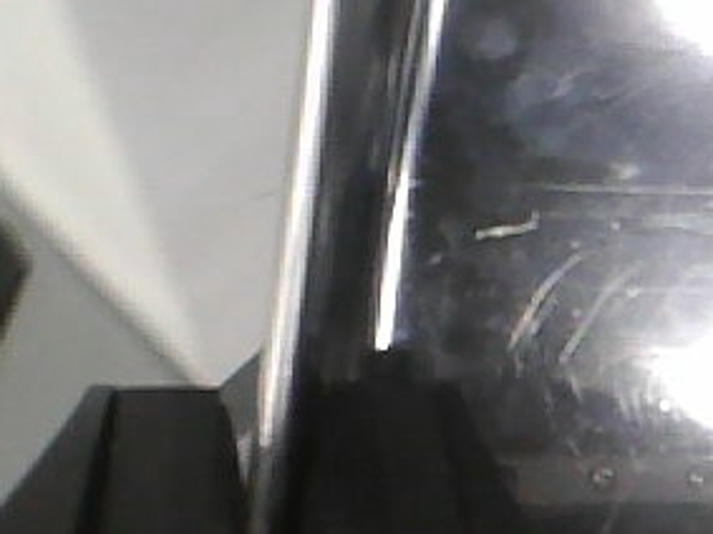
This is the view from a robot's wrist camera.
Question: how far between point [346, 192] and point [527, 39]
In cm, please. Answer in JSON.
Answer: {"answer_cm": 2.7}

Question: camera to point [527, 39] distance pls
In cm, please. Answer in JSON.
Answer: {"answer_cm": 13.7}

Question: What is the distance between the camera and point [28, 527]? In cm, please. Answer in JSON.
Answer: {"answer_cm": 8.8}

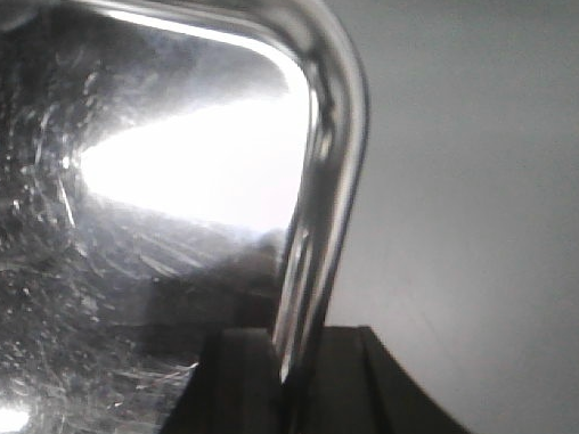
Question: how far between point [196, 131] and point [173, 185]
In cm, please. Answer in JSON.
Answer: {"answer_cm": 1.5}

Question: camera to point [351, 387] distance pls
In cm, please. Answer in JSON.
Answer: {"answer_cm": 9.5}

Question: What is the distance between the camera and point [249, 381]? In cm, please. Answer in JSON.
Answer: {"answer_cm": 9.7}

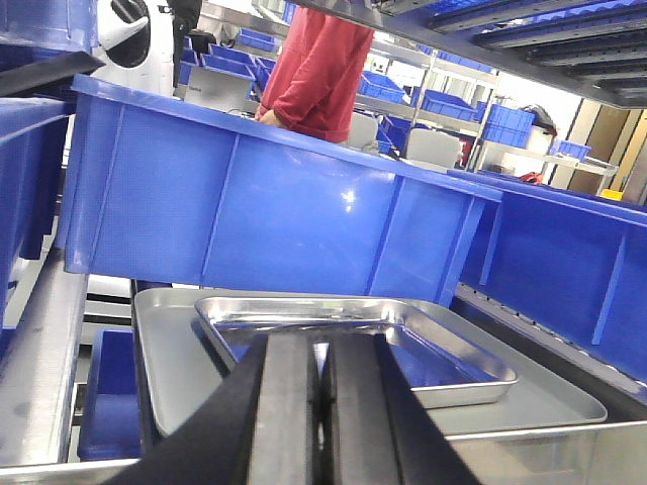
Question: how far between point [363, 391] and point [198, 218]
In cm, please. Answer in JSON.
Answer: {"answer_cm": 42.5}

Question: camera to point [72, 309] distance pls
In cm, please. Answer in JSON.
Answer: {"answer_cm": 40.2}

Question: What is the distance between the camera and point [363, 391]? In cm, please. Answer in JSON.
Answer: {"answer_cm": 8.9}

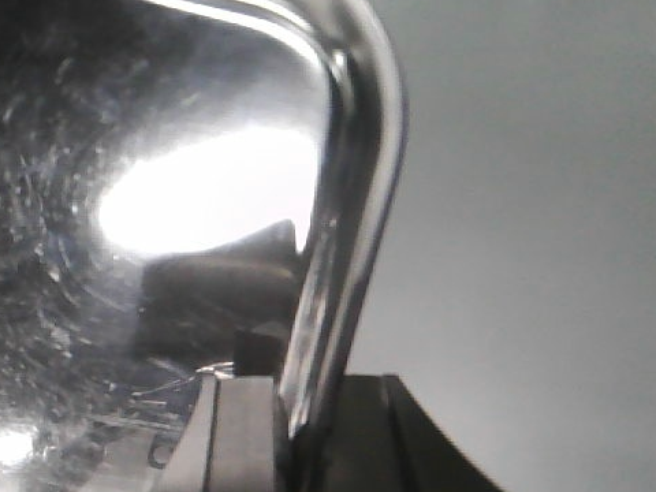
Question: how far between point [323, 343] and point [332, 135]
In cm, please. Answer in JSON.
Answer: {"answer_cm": 4.6}

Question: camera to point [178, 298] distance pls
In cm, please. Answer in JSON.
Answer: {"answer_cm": 15.2}

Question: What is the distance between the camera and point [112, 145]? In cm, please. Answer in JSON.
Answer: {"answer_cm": 15.5}

